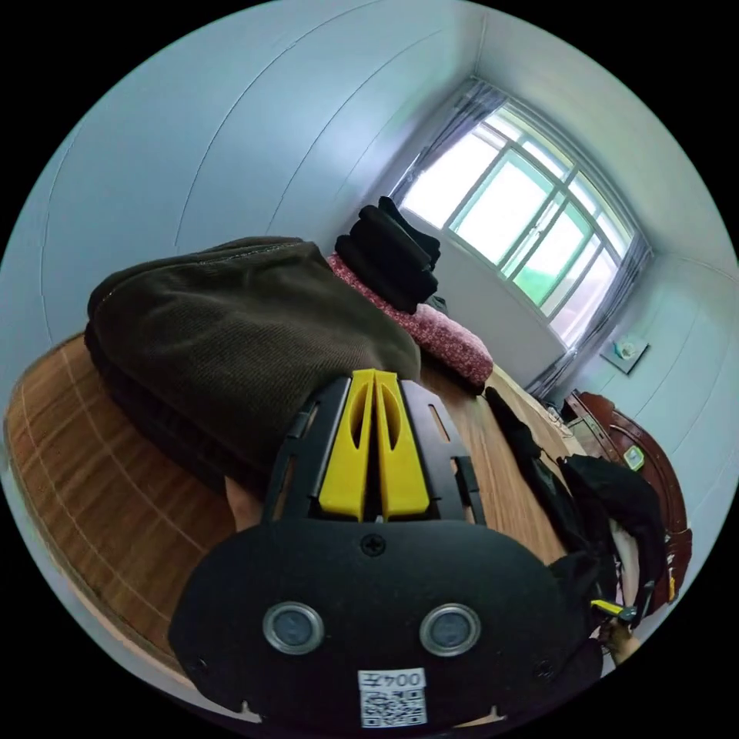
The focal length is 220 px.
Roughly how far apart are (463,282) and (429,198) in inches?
38.55

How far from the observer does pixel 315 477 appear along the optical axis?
0.067 metres

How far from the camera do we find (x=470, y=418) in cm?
55.4

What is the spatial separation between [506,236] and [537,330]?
43.24 inches

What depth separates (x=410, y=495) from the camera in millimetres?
64

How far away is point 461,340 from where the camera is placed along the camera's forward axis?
62.6cm

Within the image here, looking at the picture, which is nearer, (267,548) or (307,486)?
(267,548)

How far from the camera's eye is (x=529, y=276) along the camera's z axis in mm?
1889

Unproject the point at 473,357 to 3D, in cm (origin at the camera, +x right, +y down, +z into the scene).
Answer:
(31.0, -5.9, 61.8)

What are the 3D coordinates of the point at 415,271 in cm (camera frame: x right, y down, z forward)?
(11.5, -27.6, 52.4)

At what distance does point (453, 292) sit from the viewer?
6.695 ft

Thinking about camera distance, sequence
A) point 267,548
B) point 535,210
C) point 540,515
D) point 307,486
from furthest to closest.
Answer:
point 535,210, point 540,515, point 307,486, point 267,548

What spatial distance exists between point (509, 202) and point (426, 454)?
2.803m

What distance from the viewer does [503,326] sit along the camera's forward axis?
6.881 ft

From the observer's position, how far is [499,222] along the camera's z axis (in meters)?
1.702

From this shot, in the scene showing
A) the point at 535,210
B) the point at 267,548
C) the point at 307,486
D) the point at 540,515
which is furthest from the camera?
the point at 535,210

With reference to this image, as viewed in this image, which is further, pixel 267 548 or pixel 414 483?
pixel 414 483

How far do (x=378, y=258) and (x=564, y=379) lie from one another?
9.721 ft

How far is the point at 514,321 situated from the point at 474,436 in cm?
217.5

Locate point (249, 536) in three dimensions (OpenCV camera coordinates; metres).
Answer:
(-0.033, 0.043, 0.044)

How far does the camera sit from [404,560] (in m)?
0.042

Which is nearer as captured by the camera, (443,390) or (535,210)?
(443,390)

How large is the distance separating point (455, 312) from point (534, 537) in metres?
2.156
